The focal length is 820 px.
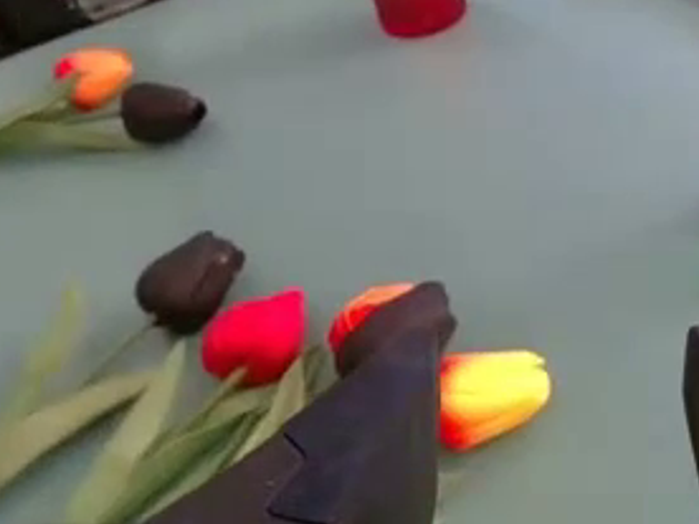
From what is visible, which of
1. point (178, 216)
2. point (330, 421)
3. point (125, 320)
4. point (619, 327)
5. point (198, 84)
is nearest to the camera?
point (330, 421)

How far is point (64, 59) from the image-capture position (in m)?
0.55

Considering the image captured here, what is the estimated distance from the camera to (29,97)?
1.830 feet

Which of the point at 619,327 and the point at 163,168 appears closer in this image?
the point at 619,327

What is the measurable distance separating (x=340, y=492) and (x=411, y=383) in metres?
0.02

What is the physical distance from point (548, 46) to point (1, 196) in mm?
325

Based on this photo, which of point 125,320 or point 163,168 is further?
point 163,168

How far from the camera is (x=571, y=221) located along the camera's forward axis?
14.22 inches

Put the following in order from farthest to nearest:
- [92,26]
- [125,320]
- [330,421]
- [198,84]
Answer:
1. [92,26]
2. [198,84]
3. [125,320]
4. [330,421]

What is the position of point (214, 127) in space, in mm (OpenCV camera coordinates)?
(-76, -79, 499)

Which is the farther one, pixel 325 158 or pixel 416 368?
pixel 325 158

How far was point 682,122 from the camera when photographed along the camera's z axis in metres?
0.39

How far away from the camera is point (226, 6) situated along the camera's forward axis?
620mm

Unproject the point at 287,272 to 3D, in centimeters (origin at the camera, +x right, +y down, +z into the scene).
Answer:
(-2.6, 0.4, 38.8)

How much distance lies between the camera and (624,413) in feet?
0.92

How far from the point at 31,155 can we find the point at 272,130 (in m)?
0.15

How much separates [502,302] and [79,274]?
212mm

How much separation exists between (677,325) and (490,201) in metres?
0.12

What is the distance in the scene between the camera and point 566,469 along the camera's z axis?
27.3 centimetres

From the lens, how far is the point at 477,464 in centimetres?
28.5

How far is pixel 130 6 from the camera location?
645 millimetres

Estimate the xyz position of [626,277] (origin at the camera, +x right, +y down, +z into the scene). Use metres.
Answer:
(0.115, 0.007, 0.328)

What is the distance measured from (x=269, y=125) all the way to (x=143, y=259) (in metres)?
0.11
